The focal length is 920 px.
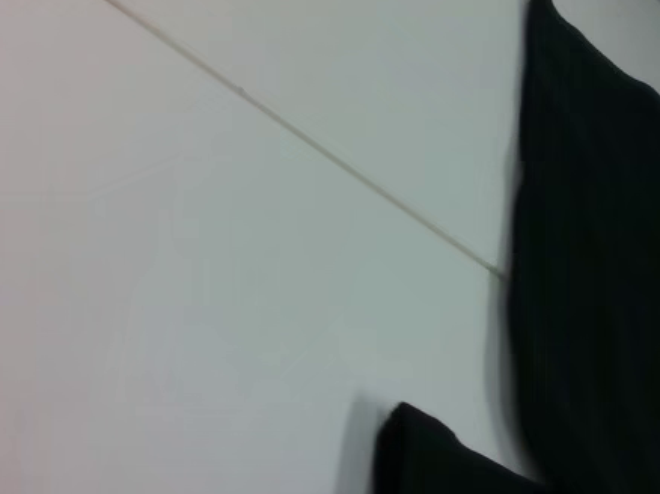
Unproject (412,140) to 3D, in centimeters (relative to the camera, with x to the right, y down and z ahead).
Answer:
(3.4, -4.4, 38.3)

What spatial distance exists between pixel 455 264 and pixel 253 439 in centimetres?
13.8

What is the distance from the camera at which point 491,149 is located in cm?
42.5

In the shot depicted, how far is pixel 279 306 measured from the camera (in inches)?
10.62

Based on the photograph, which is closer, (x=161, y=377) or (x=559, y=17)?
(x=161, y=377)

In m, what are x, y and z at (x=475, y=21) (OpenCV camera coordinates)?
(0.080, -0.124, 0.512)

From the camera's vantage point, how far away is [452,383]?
29.8 cm

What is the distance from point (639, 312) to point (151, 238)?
0.238 meters

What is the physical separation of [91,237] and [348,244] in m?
0.097

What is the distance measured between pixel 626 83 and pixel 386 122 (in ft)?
0.890

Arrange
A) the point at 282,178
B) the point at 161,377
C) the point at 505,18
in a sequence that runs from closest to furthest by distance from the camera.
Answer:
the point at 161,377 < the point at 282,178 < the point at 505,18

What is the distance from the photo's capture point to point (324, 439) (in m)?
0.247

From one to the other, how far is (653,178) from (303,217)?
28.9 centimetres

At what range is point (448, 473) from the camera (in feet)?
0.844

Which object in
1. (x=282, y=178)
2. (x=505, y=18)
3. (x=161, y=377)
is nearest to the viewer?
(x=161, y=377)

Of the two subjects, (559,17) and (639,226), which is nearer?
(639,226)

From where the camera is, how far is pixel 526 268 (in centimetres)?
36.6

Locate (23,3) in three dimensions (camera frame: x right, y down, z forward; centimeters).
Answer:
(-9.2, -7.3, 28.5)

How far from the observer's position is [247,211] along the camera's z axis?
289 mm

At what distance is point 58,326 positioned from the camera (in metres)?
0.218

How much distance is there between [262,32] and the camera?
0.362 metres

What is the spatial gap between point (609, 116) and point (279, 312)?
1.094ft

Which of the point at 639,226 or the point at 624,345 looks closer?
the point at 624,345
